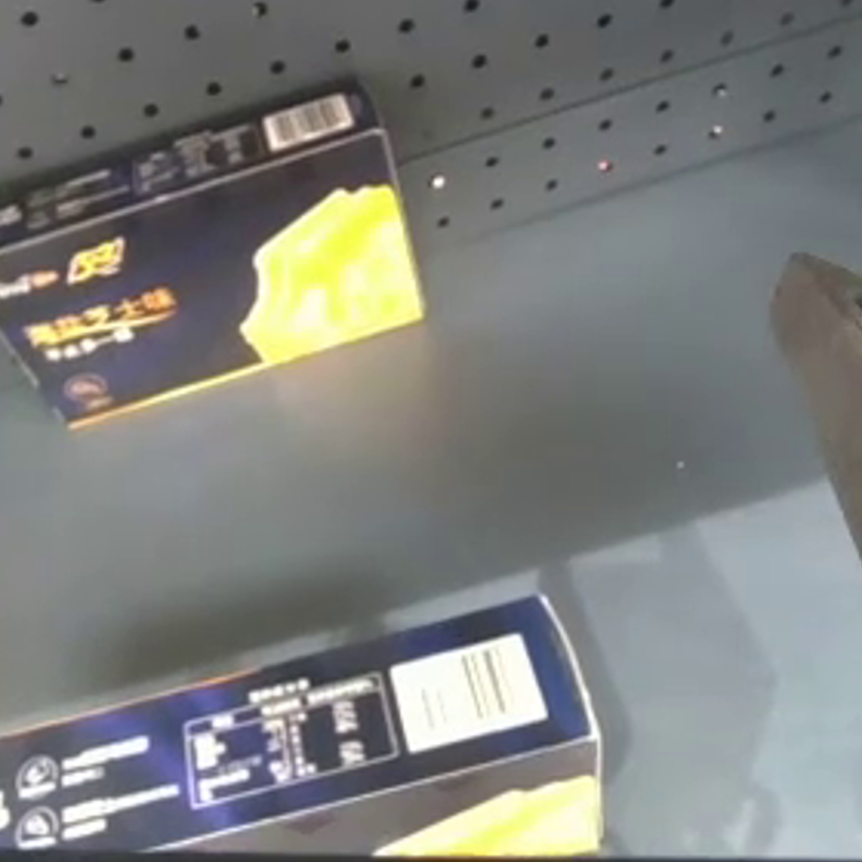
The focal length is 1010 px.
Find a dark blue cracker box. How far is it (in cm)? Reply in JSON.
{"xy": [401, 746], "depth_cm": 22.5}
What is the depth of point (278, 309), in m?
0.413
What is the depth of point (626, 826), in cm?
30.0
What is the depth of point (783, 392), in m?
0.376
